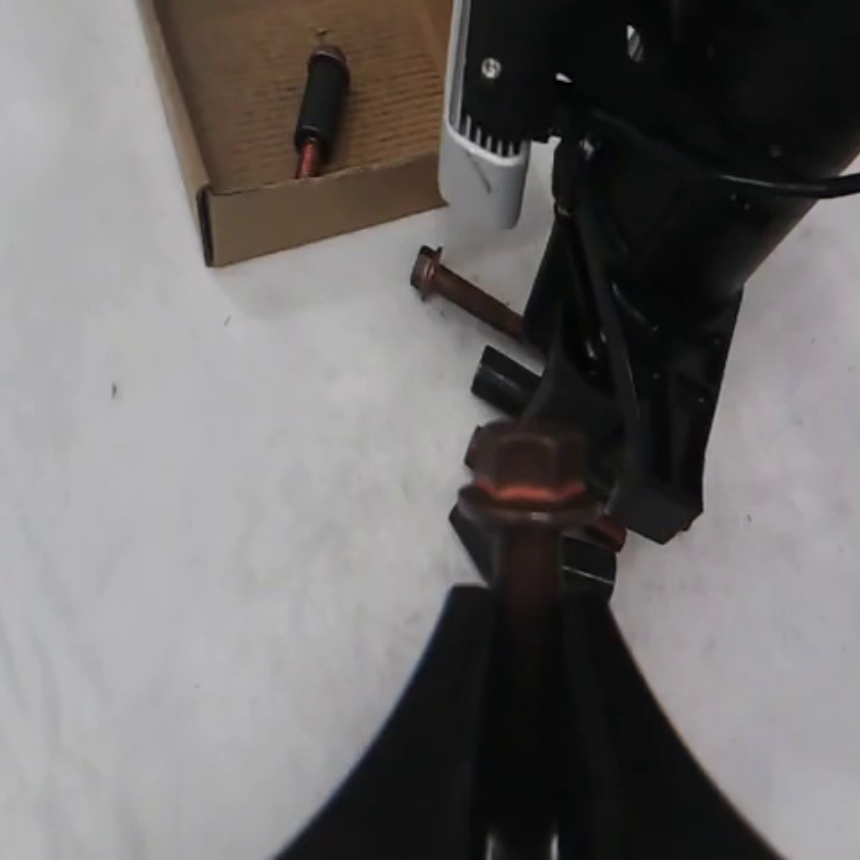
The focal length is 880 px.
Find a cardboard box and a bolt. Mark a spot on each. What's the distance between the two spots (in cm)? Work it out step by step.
Cardboard box: at (228, 58), depth ≈ 36.3 cm
Bolt: at (432, 278), depth ≈ 32.1 cm
Difference across the image ≈ 12.8 cm
Depth difference = 36.3 − 32.1 = 4.2 cm
Total distance = √(difference across the image² + depth difference²) = √(12.8² + 4.2²) = 13.5 cm
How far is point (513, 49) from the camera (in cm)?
20.9
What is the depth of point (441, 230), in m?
0.355
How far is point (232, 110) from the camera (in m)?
0.352
